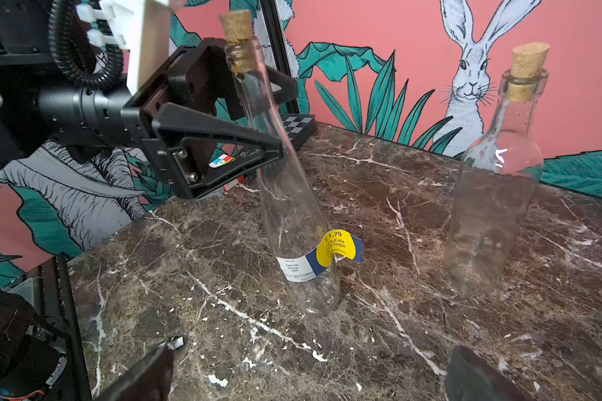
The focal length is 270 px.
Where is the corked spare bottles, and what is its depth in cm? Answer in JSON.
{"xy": [492, 191], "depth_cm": 24.9}
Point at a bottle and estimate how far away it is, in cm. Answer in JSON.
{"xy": [292, 225], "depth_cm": 25.2}
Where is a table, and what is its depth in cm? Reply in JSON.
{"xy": [384, 373], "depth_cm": 31.5}
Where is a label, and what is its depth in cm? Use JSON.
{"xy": [326, 251], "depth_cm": 28.6}
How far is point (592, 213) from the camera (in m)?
0.406
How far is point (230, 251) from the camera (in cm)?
50.8
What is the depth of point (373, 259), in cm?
42.9
